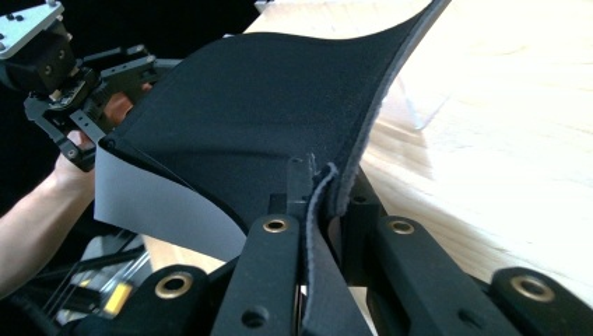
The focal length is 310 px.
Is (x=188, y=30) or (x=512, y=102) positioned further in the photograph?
(x=188, y=30)

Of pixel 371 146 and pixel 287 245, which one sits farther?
pixel 371 146

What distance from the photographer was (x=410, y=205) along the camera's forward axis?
0.697ft

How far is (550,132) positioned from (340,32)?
221mm

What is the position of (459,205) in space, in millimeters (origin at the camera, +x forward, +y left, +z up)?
(195, -105, -24)

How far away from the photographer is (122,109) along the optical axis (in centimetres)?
28.1

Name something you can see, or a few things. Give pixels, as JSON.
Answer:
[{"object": "hem", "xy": [318, 191]}]

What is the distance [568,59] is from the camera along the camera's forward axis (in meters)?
0.210

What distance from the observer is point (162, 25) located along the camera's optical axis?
1.054 metres

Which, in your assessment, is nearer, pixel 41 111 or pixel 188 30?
pixel 41 111

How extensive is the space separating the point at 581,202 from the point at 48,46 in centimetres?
36.7

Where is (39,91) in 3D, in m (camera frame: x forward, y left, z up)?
(0.238, 0.202, 0.060)

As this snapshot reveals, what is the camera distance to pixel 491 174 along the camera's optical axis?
0.194 m

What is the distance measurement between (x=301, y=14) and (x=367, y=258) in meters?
0.352

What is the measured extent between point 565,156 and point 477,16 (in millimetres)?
167

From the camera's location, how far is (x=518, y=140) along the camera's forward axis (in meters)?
0.197

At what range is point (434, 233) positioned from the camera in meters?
0.194

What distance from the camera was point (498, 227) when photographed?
176 millimetres
